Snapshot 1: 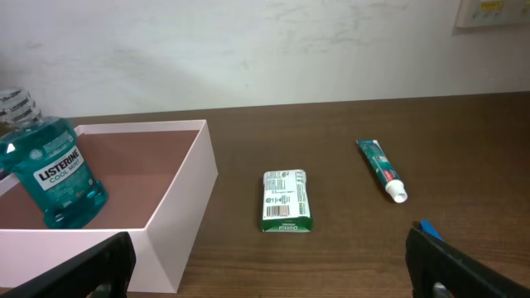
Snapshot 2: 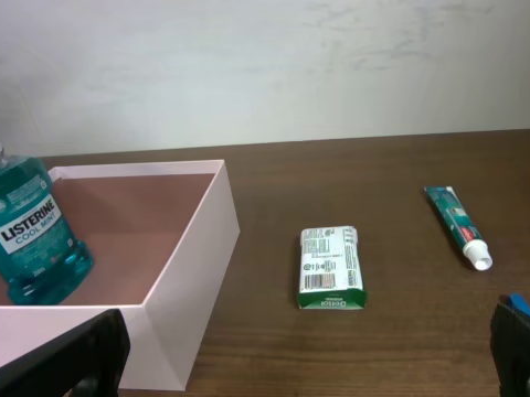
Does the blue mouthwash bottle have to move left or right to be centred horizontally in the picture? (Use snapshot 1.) right
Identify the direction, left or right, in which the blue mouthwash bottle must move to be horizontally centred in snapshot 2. right
